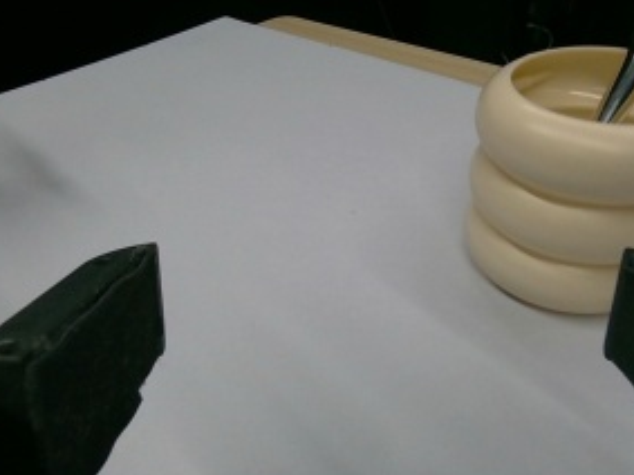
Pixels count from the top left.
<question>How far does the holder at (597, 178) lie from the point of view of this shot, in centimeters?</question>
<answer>I'd say 18.0 centimeters.</answer>
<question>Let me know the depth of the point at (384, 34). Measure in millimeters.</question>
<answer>Depth: 1485 millimeters.</answer>
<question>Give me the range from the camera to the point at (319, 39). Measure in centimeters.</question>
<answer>Its depth is about 60.1 centimeters.</answer>
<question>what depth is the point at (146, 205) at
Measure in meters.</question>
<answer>Roughly 0.340 meters.</answer>
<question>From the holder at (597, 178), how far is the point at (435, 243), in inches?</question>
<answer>About 4.3 inches, straight-line.</answer>
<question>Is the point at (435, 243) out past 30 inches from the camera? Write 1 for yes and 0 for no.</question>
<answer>0</answer>
